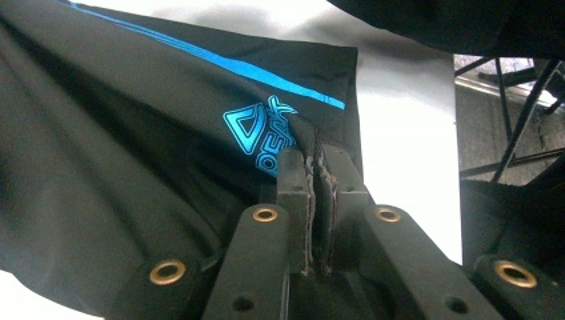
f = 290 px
Can you tell if the blue logo @ [257, 130] is more than 4 inches away from the camera?
yes

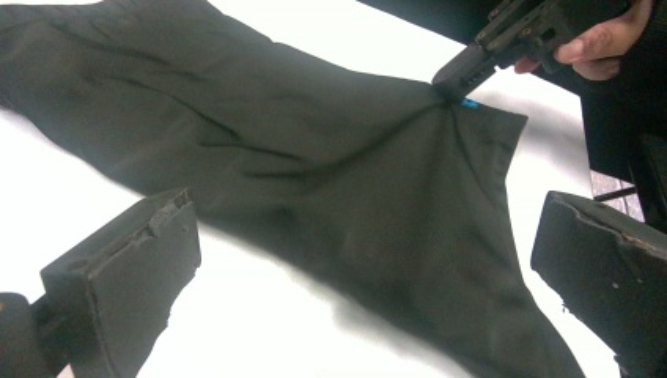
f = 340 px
Can you tell if the cloth @ [315, 158] is more than 4.4 inches away from the camera?
yes

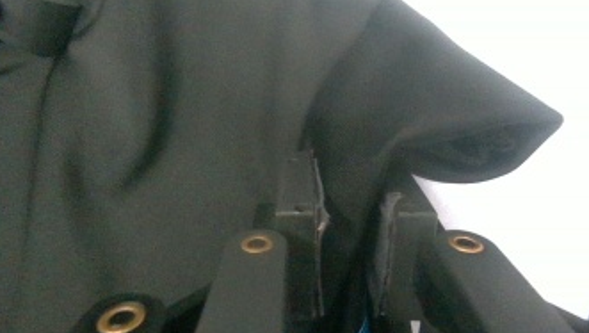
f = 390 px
Can you tell if the cloth @ [191, 84] is more than 11 inches away from the camera?
no

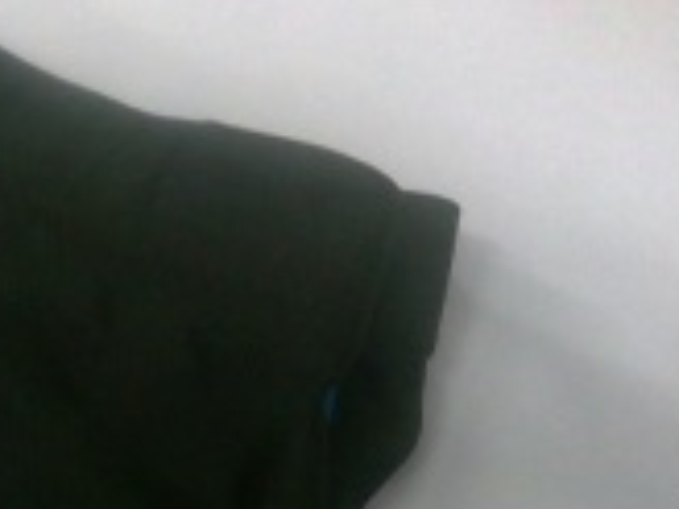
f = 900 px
Can you tell if the cloth @ [31, 320] is more than 8 inches away from the camera?
no

